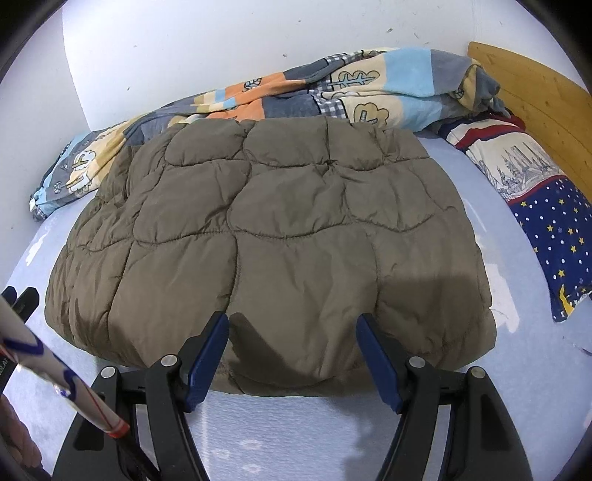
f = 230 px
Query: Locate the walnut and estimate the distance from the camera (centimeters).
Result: I can't find the walnut in this picture.
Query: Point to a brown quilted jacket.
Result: x=281, y=236
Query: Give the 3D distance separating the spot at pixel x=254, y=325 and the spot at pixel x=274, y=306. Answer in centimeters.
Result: 1.6 cm
